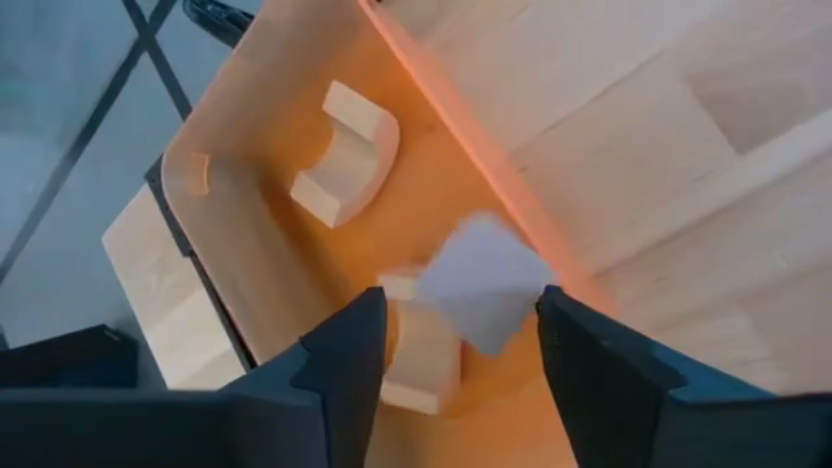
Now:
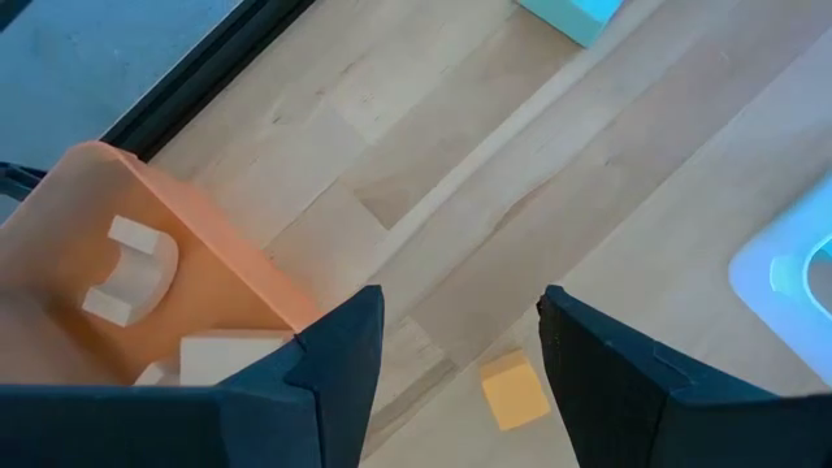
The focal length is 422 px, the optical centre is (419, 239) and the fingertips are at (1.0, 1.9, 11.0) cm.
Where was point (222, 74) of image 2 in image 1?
out of view
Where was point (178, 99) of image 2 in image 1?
out of view
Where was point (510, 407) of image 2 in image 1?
out of view
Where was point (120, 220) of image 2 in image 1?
[337, 87]
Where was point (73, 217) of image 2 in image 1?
[286, 78]
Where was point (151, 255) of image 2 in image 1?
[368, 139]
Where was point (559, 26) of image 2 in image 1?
out of view
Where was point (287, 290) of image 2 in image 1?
[543, 219]
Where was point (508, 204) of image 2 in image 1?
out of view
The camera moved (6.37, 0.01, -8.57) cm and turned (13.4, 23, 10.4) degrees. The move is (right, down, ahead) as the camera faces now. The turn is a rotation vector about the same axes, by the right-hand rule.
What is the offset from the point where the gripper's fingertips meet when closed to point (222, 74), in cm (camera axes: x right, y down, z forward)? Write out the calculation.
Same point in image 1: out of view, so can't triangulate
Depth: about 28.4 cm
Right of the camera: about -13.4 cm
Down from the camera: about -11.2 cm
Offset = (right, down, depth) - fingertips = (-13.4, -11.2, 28.4) - (1.0, 1.9, 11.0) = (-14.4, -13.1, 17.4) cm
Would the fingertips close on that exact spot? no
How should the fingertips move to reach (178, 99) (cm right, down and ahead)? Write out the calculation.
Same point in image 1: out of view, so can't triangulate
Depth: about 28.0 cm
Right of the camera: about -16.2 cm
Down from the camera: about -9.4 cm
Offset = (right, down, depth) - fingertips = (-16.2, -9.4, 28.0) - (1.0, 1.9, 11.0) = (-17.2, -11.3, 17.0) cm
Would the fingertips close on that exact spot? no
